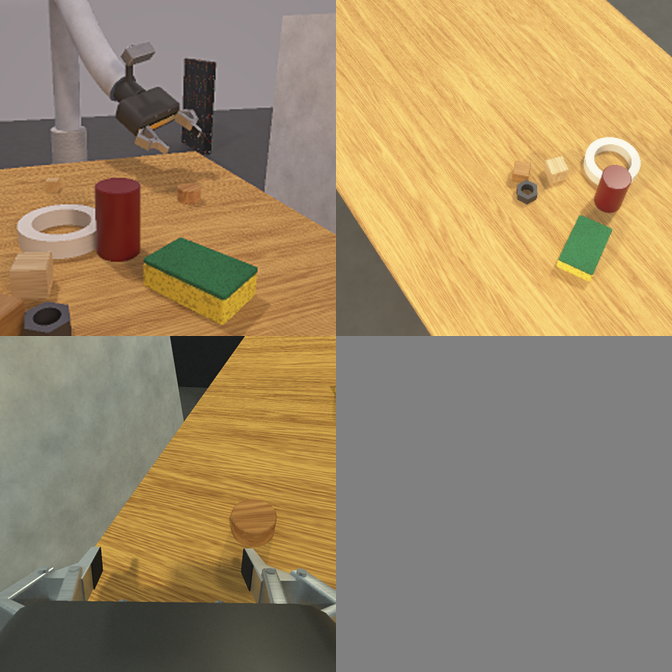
**does the cylinder at pixel [253, 523] sit further than 55 centimeters away from the lens**
no

**Okay, the surface at [81, 554] versus the surface at [58, 413]: which one's closer to the camera?**
The surface at [58, 413].

**Can you tell how far the surface at [97, 379] is from the camera in cm?**
About 51.1 centimeters.

**Please give distance of the cylinder at pixel [253, 523] from the surface at [136, 642]. Use cm.**
Approximately 17.6 centimeters.

**Looking at this photo, is the surface at [32, 376] or the surface at [82, 441] farther from where the picture was taken?**
The surface at [82, 441], I'd say.

